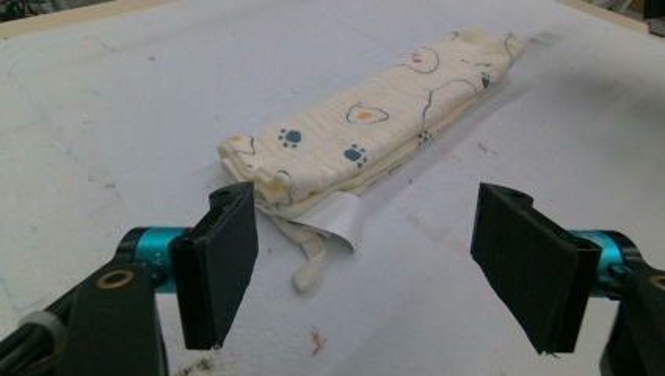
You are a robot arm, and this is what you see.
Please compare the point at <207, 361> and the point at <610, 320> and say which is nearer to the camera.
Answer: The point at <207, 361>.
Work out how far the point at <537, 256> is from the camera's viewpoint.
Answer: 0.075 m.
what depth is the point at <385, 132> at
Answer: 0.221 m.
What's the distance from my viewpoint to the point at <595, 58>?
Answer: 0.393 m.
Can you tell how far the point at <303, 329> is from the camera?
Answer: 0.158 m.
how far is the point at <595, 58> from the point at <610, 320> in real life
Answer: 0.347 m.
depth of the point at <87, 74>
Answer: 0.270 m.
